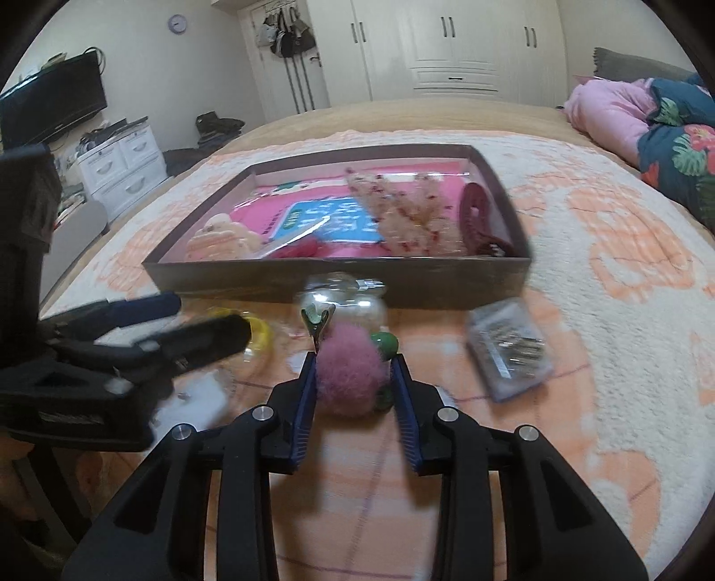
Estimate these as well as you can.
<question>In the actual world, pixel [541, 387] is how far from pixel [165, 135]?
[A] 242 cm
[B] 438 cm</question>
<answer>A</answer>
<question>Can you estimate how far pixel [336, 491] is from pixel [527, 397]?
[A] 2 cm
[B] 1 cm
[C] 9 cm
[D] 5 cm</question>
<answer>C</answer>
<question>Pick the farther one: pixel [213, 375] or pixel [336, 491].
[A] pixel [336, 491]
[B] pixel [213, 375]</question>
<answer>B</answer>
<question>Work out which of pixel [346, 437] and pixel [165, 135] is closer to the camera.
[A] pixel [165, 135]
[B] pixel [346, 437]</question>
<answer>B</answer>
